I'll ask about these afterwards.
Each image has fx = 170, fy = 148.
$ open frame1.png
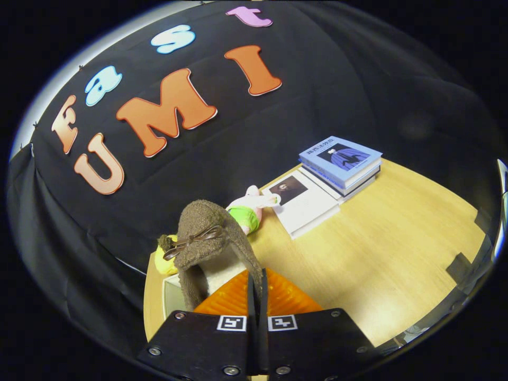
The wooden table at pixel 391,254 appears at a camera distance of 25.5 cm.
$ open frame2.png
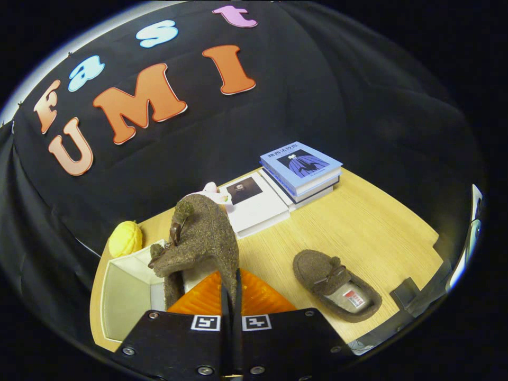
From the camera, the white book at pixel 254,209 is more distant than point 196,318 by 43.1 cm.
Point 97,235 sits 69.7 cm from the camera.
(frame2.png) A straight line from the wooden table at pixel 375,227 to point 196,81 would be 82.1 cm long.
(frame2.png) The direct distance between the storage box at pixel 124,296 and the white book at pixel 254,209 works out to 44.3 cm.
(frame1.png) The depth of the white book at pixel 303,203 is 48.9 cm.
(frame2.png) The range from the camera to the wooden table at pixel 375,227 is 33.4 cm.
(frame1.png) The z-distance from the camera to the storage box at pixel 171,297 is 27.5 cm.
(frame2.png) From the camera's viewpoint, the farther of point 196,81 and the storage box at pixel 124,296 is point 196,81.
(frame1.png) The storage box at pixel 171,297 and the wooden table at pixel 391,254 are 48.8 cm apart.
